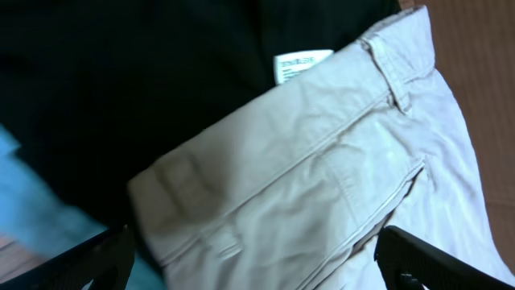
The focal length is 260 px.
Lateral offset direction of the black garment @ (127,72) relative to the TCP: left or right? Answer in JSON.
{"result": "left"}
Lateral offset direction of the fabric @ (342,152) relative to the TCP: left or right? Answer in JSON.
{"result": "right"}
